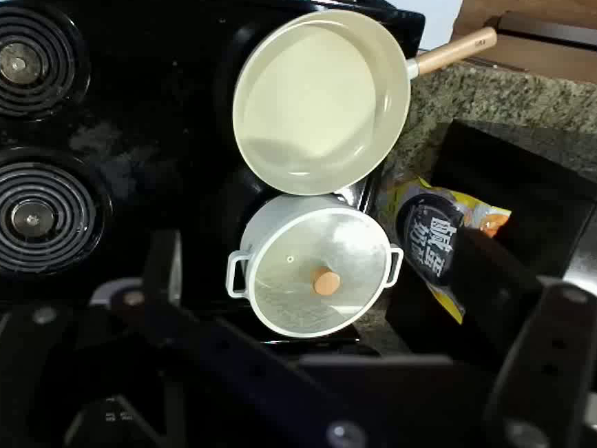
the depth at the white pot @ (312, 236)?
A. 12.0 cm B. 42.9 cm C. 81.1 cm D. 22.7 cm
C
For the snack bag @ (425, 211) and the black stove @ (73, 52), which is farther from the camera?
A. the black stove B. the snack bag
B
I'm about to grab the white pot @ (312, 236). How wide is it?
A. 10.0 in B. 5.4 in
A
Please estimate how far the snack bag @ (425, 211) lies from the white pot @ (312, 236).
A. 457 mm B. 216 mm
B
